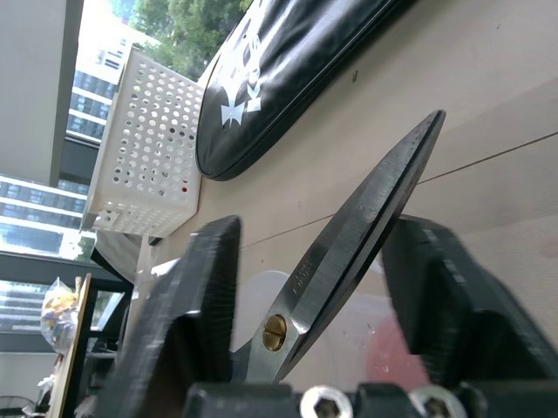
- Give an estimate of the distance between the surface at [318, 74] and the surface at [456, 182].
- 13.6cm
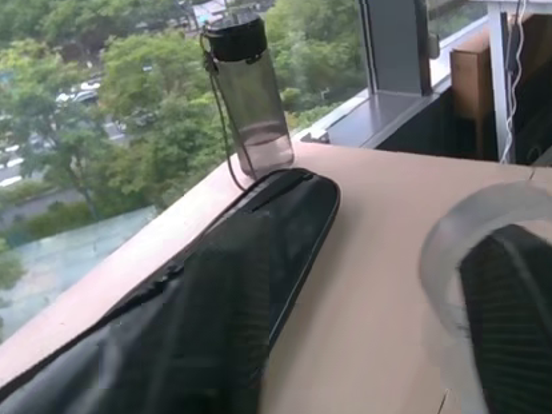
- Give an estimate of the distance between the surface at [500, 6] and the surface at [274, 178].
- 99.2cm
